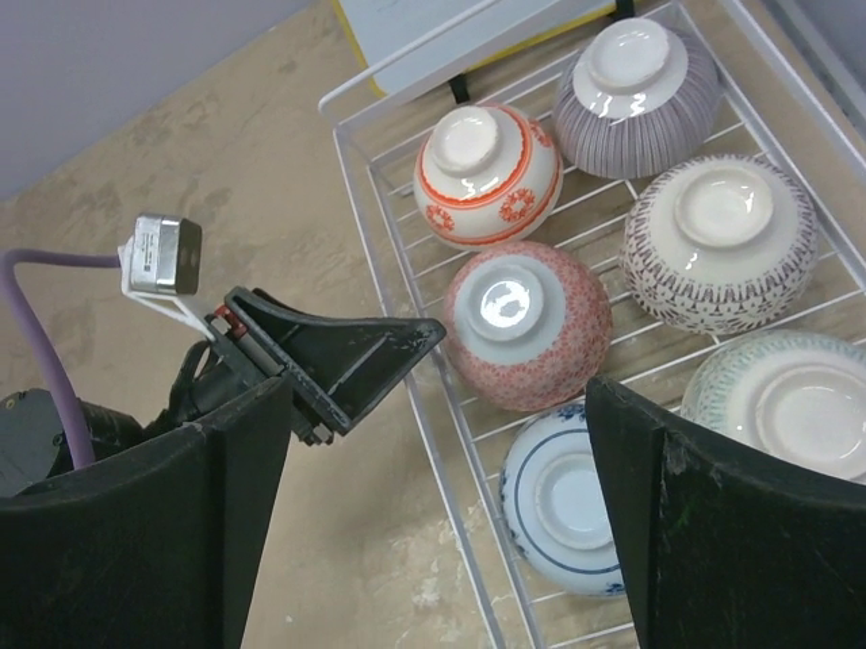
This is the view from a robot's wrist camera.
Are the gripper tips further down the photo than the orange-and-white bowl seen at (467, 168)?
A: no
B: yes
B
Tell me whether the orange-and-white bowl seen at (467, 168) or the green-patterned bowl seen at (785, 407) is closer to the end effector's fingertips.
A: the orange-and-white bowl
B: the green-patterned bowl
B
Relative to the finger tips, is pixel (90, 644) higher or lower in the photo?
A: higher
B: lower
B
